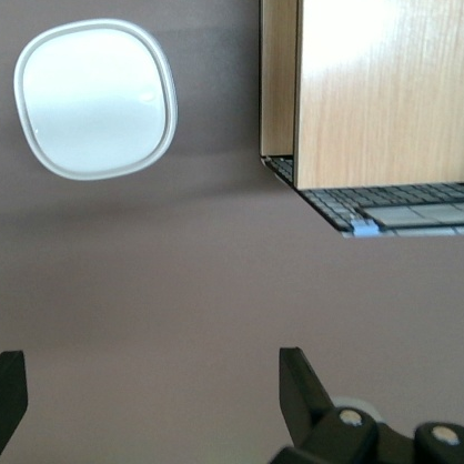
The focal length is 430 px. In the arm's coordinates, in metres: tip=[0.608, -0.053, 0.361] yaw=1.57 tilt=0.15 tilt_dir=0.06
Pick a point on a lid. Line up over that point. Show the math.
Lid: pixel (96, 99)
Where the gripper would land: (173, 157)
Gap right in the image ≈ -0.060 m
Gap up in the image ≈ 0.078 m
Image right, in the arm's axes = (cos(yaw), sin(yaw)) = (cos(1.57), sin(1.57)) = (0.001, 1.000)
Image up, in the arm's axes = (-sin(yaw), cos(yaw)) = (-1.000, 0.001)
Move = gap right × image right + gap up × image up = -0.060 × (0.001, 1.000) + 0.078 × (-1.000, 0.001) = (-0.078, -0.060) m
New position = tip + move = (0.608, -0.053) + (-0.078, -0.060) = (0.530, -0.113) m
Length of the move = √((-0.078)² + (-0.060)²) = 0.098 m
Lined up before the move (within 0.02 m)? 0.098 ≥ 0.02, so no
